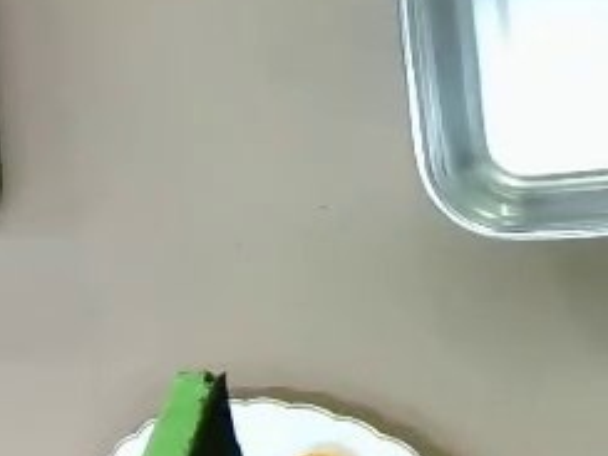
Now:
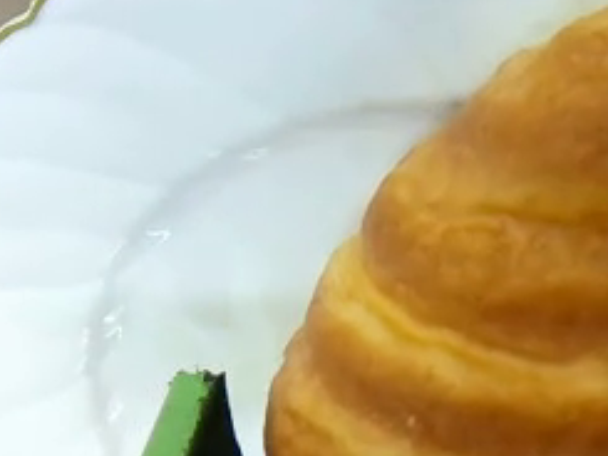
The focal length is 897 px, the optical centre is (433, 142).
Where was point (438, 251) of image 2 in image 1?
out of view
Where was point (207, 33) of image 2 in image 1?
hidden
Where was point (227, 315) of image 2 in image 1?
out of view
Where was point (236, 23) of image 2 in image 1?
hidden
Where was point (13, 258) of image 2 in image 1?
out of view
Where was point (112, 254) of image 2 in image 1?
out of view
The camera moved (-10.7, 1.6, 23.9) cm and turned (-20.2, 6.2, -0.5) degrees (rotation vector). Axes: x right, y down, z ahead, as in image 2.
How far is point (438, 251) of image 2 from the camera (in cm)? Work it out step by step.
In image 1: out of view, so can't triangulate
Depth ≈ 11.6 cm
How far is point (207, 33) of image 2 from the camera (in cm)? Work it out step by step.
In image 1: hidden, so can't triangulate
Depth ≈ 12.9 cm
